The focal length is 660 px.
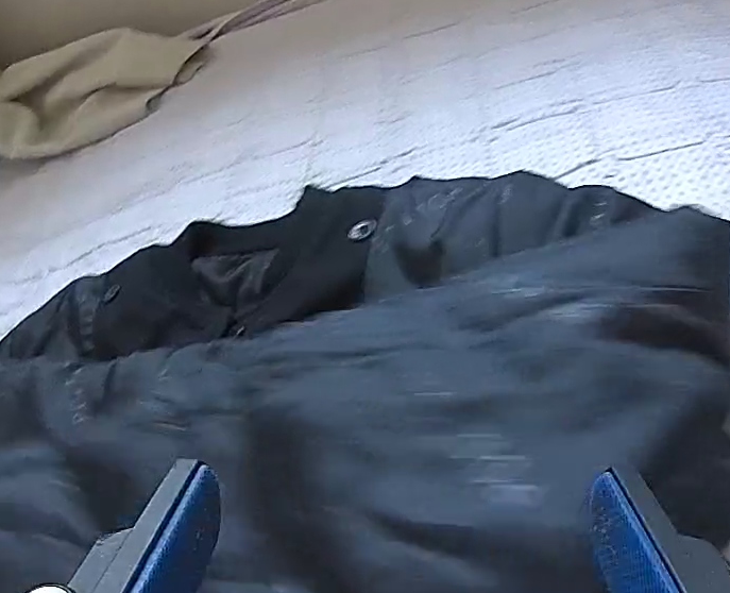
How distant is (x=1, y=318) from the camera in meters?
0.573

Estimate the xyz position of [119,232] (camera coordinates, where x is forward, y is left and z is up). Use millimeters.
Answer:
(577, 227, 60)

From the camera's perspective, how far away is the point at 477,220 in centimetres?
33.0

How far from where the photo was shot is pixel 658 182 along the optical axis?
0.347m

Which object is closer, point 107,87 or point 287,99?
point 287,99

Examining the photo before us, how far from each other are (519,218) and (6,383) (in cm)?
32.9

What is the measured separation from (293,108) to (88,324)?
0.945ft

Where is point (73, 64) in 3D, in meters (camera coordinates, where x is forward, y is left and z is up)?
(0.823, 0.413, 0.327)

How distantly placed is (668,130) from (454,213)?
0.518ft

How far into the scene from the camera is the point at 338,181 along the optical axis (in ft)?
1.605

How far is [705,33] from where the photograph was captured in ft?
1.433

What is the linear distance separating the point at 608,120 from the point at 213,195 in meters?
0.328

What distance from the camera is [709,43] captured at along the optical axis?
42.7 cm

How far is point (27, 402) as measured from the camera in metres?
0.367

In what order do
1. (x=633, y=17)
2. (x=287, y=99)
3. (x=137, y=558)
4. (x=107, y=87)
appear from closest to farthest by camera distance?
1. (x=137, y=558)
2. (x=633, y=17)
3. (x=287, y=99)
4. (x=107, y=87)

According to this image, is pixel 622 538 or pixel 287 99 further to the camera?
pixel 287 99

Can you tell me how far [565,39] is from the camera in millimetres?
506

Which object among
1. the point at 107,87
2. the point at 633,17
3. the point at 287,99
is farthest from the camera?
the point at 107,87

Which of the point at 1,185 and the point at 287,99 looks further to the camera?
the point at 1,185

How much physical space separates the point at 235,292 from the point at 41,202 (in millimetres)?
425

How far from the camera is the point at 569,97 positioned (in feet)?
1.453

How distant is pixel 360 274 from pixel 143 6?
0.722m

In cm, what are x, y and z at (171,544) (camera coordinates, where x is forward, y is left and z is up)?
(9.2, 3.0, -3.7)
